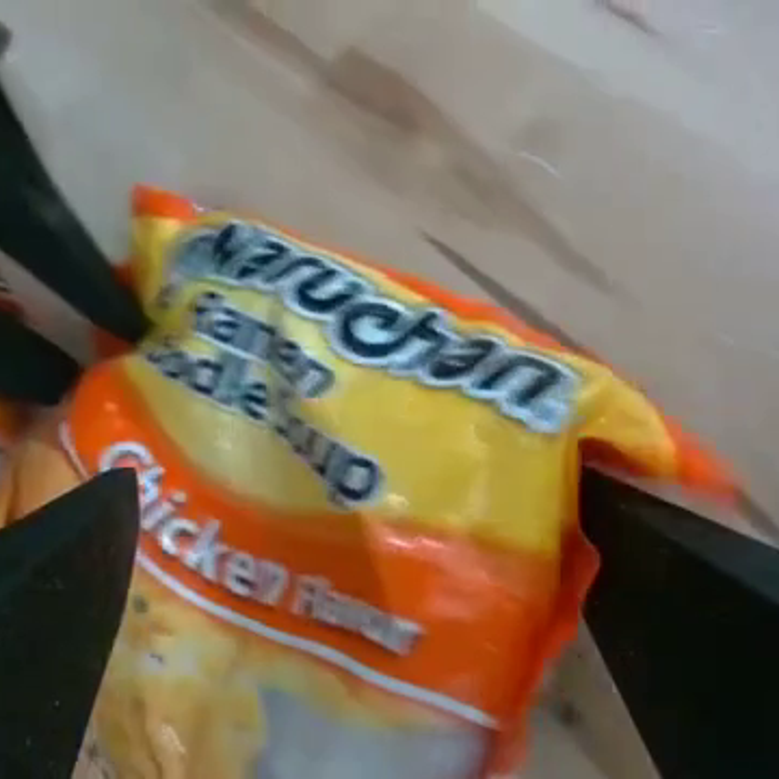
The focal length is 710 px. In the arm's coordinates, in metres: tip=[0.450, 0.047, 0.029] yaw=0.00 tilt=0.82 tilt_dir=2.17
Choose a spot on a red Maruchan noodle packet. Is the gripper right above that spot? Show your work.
Red Maruchan noodle packet: pixel (351, 423)
Spot straight below the gripper: (365, 509)
Gap right in the picture ≈ 0.001 m
Gap up in the picture ≈ 0.012 m
Picture right, in the arm's axes = (cos(yaw), sin(yaw)) = (cos(0.00), sin(0.00)) = (1.000, 0.000)
Picture up, in the arm's axes = (-sin(yaw), cos(yaw)) = (0.000, 1.000)
Move = gap right × picture right + gap up × picture up = 0.001 × (1.000, 0.000) + 0.012 × (0.000, 1.000) = (0.001, 0.012) m
Goal = tip + move = (0.450, 0.047) + (0.001, 0.012) = (0.451, 0.059) m
Length of the move = √(0.001² + 0.012²) = 0.012 m
Lined up (within 0.02 m)? 0.012 < 0.02, so yes
